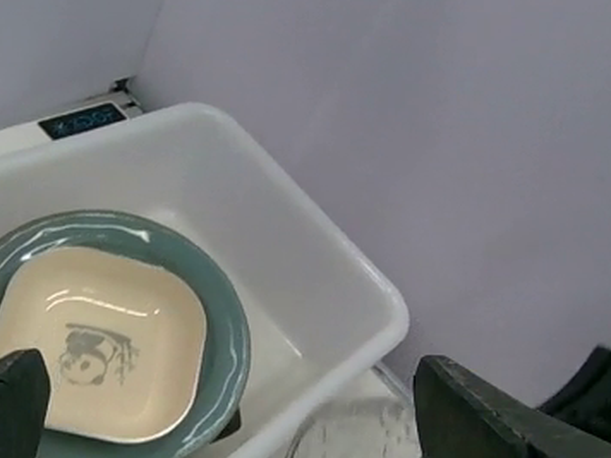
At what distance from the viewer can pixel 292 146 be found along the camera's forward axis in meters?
0.772

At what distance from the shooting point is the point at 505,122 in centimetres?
63.2

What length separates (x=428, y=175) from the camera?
69.1cm

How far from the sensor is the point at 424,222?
709mm

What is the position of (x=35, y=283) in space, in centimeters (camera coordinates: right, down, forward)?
(-19.5, 3.9, 47.1)

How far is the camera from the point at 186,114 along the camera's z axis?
0.661 m

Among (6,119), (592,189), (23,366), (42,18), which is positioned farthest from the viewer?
(6,119)

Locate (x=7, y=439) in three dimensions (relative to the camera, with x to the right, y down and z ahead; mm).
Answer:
(-57, 40, 122)

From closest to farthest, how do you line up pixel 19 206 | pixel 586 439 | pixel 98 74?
pixel 586 439
pixel 19 206
pixel 98 74

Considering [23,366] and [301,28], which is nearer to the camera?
[23,366]

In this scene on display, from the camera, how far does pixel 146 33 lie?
83.0cm

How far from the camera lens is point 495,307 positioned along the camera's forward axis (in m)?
0.695

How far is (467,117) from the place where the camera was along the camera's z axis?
65.0cm

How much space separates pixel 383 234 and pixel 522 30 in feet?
0.802

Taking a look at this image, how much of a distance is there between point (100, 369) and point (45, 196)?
179mm

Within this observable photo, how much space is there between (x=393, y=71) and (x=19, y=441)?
59.9 centimetres

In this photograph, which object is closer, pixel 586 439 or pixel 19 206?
pixel 586 439

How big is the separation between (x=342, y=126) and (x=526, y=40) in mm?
202

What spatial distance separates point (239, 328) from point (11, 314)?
17.4 cm

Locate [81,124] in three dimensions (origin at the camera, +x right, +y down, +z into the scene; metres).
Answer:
(-0.263, -0.123, 0.787)

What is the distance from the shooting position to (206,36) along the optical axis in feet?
2.598

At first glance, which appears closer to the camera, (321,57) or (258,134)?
(321,57)

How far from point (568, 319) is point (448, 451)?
57.9 cm
